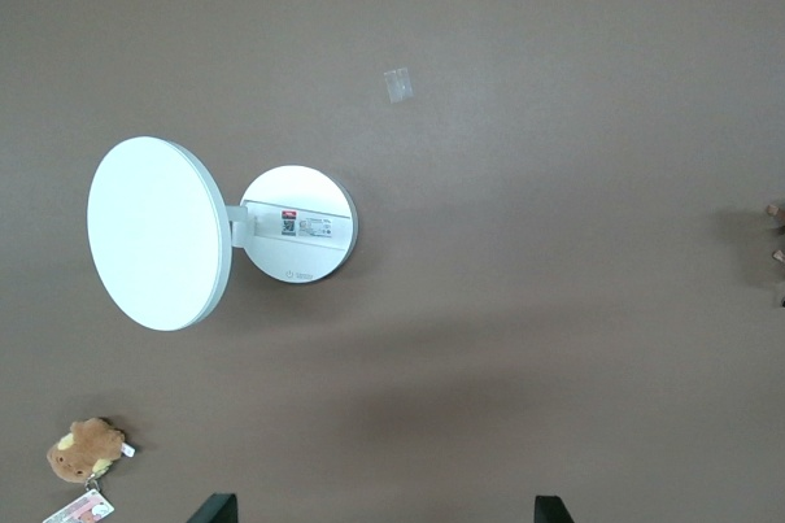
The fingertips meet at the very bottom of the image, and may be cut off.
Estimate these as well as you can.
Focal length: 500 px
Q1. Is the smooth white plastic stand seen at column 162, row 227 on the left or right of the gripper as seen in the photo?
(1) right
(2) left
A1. 2

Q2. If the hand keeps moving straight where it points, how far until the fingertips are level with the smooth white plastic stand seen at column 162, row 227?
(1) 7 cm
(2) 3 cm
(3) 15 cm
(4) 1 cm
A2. 3

